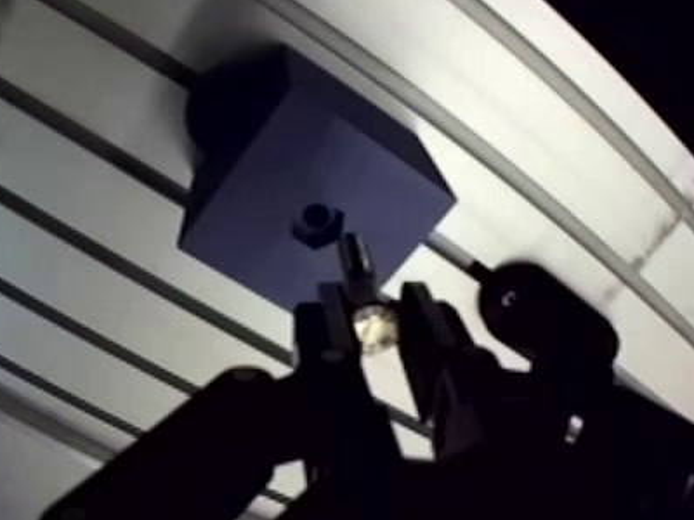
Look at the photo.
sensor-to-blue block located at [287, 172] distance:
9 inches
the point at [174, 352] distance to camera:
14 inches
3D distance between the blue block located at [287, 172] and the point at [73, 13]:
5 inches
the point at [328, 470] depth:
4 inches
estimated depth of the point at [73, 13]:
10 inches
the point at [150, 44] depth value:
11 inches
